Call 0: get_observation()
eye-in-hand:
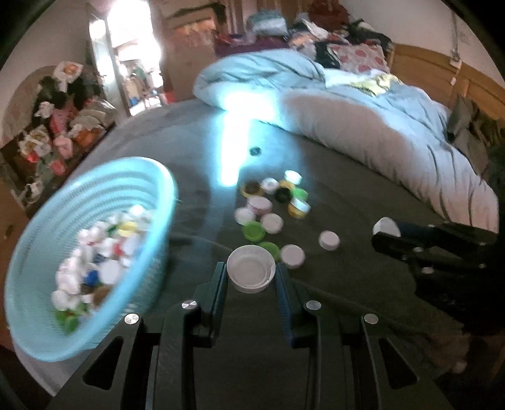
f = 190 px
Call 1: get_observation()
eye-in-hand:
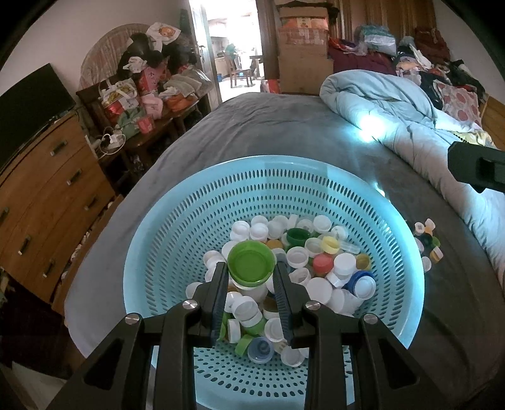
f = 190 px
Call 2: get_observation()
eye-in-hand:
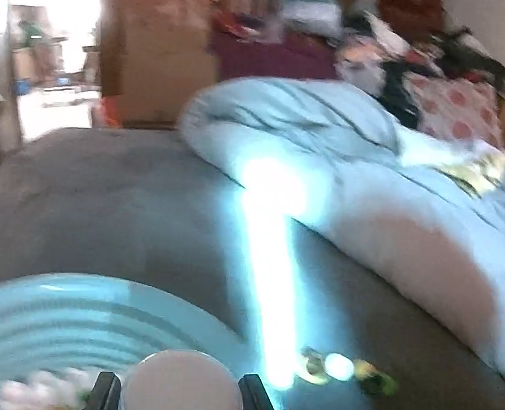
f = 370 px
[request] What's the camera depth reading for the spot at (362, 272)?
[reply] 67.1 centimetres
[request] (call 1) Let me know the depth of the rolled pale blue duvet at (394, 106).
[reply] 63.6 centimetres
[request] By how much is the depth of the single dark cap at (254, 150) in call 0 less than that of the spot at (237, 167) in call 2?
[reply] 43.0 centimetres
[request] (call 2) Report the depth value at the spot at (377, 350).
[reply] 48.8 centimetres
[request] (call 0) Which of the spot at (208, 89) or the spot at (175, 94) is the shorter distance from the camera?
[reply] The spot at (208, 89)
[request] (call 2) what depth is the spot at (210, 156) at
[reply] 95.3 centimetres
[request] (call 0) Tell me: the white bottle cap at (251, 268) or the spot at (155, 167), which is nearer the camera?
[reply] The white bottle cap at (251, 268)
